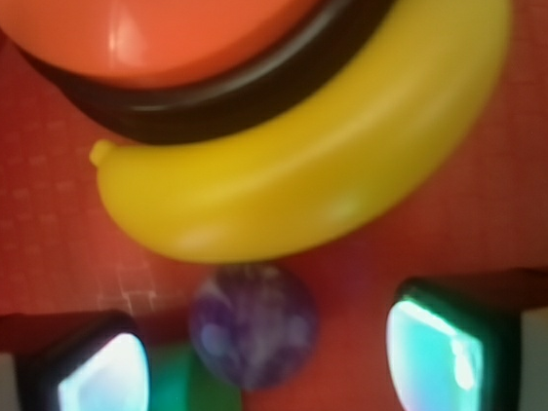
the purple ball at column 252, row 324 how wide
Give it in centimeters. My estimate is 2.5 centimeters.
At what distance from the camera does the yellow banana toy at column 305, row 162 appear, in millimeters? Depth: 53 millimeters.
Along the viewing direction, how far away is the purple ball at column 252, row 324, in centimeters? About 5.8 centimeters from the camera.
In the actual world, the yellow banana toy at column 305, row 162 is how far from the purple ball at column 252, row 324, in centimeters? Around 3.0 centimeters.
